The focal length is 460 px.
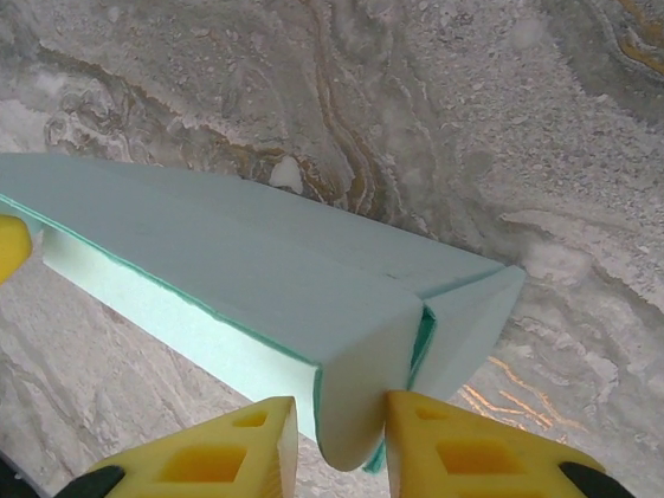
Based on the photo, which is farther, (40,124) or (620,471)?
(40,124)

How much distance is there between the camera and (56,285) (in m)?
0.349

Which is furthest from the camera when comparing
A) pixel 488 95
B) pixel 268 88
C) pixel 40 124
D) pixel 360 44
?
pixel 40 124

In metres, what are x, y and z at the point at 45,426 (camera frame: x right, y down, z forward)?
(-0.225, 0.140, 0.364)

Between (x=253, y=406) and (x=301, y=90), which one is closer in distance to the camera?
(x=253, y=406)

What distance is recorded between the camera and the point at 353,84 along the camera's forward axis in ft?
0.724

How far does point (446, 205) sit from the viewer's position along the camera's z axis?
0.202 metres

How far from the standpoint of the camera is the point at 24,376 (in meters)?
0.377

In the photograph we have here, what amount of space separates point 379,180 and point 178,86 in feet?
0.479

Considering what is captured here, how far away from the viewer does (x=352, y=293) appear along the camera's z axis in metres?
0.103

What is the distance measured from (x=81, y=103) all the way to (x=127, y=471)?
0.329 metres

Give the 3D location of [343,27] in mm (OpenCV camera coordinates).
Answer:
(6, -107, 221)

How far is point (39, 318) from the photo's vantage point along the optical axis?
36.1 centimetres

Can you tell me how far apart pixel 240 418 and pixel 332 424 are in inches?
0.65

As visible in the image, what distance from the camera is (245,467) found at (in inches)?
2.56

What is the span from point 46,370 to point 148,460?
1.175ft

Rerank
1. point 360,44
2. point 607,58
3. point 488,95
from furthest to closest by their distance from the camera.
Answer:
point 360,44
point 488,95
point 607,58

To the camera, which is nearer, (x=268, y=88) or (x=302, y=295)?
(x=302, y=295)

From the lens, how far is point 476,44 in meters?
0.192

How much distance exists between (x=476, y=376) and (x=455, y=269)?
70 mm

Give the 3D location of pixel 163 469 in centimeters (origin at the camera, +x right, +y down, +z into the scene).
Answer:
(-2.4, 3.1, 6.6)

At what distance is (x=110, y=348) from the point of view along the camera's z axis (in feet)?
1.049

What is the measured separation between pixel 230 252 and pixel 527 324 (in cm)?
12.9
